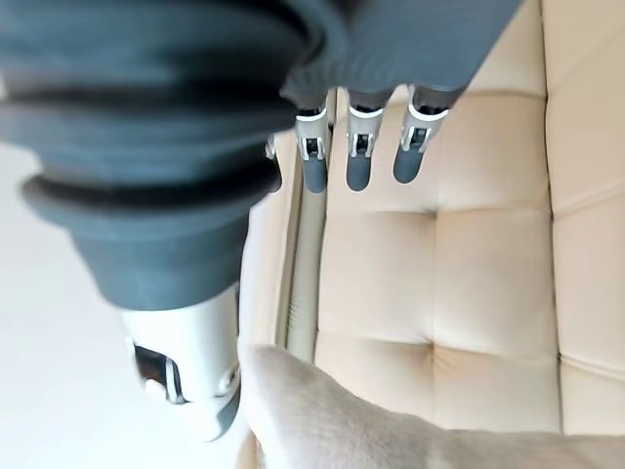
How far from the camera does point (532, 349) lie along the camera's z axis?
42.5cm

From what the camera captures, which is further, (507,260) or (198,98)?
(507,260)

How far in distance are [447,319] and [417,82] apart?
463 millimetres

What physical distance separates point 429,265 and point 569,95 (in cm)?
32.4

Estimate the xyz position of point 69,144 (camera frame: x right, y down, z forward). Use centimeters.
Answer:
(-3.2, -1.5, 4.3)

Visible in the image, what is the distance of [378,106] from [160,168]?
0.407 ft

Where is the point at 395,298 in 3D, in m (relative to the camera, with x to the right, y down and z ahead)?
(0.160, 0.080, 0.506)

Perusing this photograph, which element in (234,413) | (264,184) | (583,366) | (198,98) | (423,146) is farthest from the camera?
(583,366)

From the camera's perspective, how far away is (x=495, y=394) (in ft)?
1.41

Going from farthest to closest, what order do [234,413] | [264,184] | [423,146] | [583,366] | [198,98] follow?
1. [583,366]
2. [423,146]
3. [234,413]
4. [264,184]
5. [198,98]

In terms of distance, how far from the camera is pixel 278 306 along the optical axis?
1.886 feet

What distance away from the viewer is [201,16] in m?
0.04

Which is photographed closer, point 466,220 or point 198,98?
point 198,98

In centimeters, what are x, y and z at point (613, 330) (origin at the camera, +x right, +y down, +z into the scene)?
(38.2, 9.8, 36.9)

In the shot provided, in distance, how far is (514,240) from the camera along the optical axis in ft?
1.50

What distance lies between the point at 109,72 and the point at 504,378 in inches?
21.13

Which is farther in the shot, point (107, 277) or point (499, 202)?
point (499, 202)

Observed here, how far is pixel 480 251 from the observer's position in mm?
471

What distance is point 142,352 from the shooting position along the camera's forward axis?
0.287 feet

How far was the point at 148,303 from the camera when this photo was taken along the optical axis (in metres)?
0.07

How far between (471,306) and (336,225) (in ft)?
0.85

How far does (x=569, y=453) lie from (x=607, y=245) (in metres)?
0.43

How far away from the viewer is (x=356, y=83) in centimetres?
8.0
